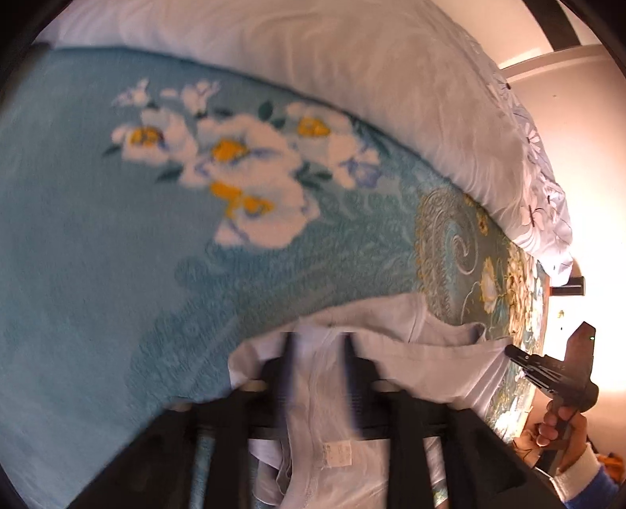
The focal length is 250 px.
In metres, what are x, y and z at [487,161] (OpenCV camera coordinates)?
(0.236, -0.132, 0.256)

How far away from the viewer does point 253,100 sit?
0.16 metres

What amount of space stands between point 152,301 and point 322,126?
18.1 cm

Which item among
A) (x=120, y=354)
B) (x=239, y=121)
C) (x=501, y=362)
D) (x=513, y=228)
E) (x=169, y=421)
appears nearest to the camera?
(x=169, y=421)

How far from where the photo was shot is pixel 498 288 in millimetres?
326

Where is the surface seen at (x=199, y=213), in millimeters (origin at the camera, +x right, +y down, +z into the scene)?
(-69, -26, 138)

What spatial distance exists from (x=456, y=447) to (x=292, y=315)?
5.12 inches

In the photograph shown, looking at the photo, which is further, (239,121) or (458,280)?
(458,280)

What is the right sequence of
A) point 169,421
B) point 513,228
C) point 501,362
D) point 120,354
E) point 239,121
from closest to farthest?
point 169,421, point 120,354, point 239,121, point 501,362, point 513,228

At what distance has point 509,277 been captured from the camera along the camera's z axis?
0.36 m

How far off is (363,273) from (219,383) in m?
0.13

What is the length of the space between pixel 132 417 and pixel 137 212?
12.9 centimetres

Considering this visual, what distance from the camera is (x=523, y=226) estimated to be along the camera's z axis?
1.106 feet

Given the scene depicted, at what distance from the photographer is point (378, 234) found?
202mm

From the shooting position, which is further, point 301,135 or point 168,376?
point 301,135

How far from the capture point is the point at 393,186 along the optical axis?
21.6 centimetres

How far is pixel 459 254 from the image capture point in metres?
0.26

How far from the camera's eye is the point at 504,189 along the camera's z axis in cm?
28.3

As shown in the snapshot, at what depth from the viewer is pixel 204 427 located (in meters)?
0.06

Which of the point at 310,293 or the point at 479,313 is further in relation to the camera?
the point at 479,313

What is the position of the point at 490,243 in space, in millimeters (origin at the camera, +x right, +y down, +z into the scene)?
(283, -22, 319)

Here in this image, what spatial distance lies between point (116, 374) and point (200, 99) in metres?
0.19

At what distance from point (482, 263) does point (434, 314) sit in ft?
0.48
